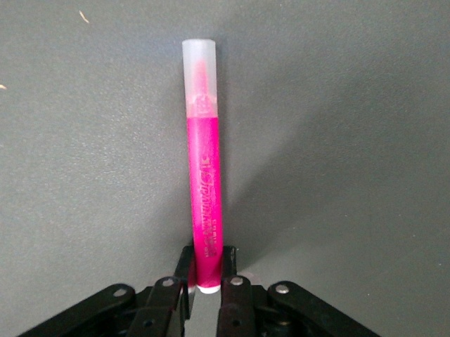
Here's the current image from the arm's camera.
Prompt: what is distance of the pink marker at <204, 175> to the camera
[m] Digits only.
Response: 0.135

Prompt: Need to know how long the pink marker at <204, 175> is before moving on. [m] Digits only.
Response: 0.128

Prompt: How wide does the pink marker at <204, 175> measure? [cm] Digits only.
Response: 1.6

